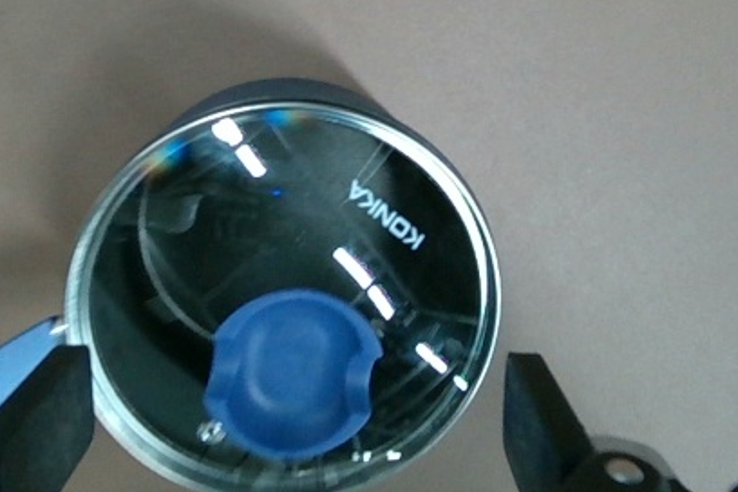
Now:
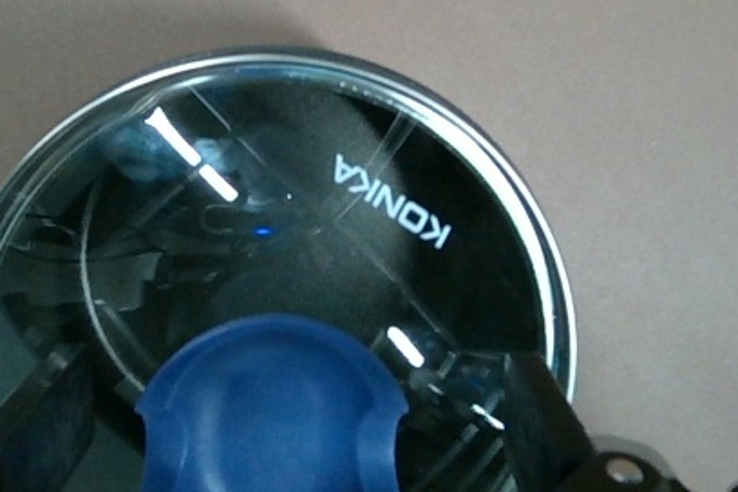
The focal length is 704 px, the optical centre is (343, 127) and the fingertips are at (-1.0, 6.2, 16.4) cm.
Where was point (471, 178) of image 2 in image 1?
[446, 204]
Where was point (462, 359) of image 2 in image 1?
[420, 315]
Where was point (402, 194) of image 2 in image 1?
[394, 210]
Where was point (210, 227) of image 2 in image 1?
[247, 197]
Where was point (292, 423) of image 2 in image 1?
[306, 355]
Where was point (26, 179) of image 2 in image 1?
[133, 174]
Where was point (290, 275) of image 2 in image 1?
[304, 244]
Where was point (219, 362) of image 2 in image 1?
[266, 314]
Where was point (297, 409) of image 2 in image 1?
[311, 347]
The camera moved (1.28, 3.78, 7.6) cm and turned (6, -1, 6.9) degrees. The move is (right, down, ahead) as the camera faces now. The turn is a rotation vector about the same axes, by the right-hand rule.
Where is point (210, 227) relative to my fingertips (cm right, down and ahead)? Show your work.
Same point in image 1: (247, 197)
Lens distortion: small
With the camera's turn undone = (247, 197) rotated by (-6, 1, -6.9) degrees = (272, 283)
Disparity in x = 272 − 210 = 62 px
Pixels from centre = 272 − 343 = -71 px
Depth = (focal length × move right − pixels from centre × move ahead) / disparity = (704 × 1.28 − (-71) × 7.6) / 62 = (901.12 − (-539.6)) / 62 = 1440.72 / 62 = 23.2 cm
Right of the camera = (x − centre x) × depth / focal length = (210 − 343) × 23.2 / 704 = -4.4 cm
Down from the camera = (y − centre y) × depth / focal length = (227 − 127) × 23.2 / 704 = 3.3 cm
Offset = (right, down, depth) − fingertips = (-4.4, 3.3, 23.2) − (-1.0, 6.2, 16.4) = (-3.4, -2.9, 6.8) cm
Would the fingertips close on that exact spot? no
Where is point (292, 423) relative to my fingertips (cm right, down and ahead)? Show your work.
Same point in image 1: (306, 355)
Lens distortion: small
With the camera's turn undone = (306, 355) rotated by (-6, 1, -6.9) degrees = (350, 442)
Disparity in x = 350 − 292 = 58 px
Pixels from centre = 350 − 343 = 7 px
Depth = (focal length × move right − pixels from centre × move ahead) / disparity = (704 × 1.28 − 7 × 7.6) / 58 = (901.12 − 53.2) / 58 = 847.92 / 58 = 14.6 cm
Right of the camera = (x − centre x) × depth / focal length = (292 − 343) × 14.6 / 704 = -1.1 cm
Down from the camera = (y − centre y) × depth / focal length = (423 − 127) × 14.6 / 704 = 6.1 cm
Offset = (right, down, depth) − fingertips = (-1.1, 6.1, 14.6) − (-1.0, 6.2, 16.4) = (-0.1, -0.1, -1.8) cm
Would the fingertips close on that exact spot? yes
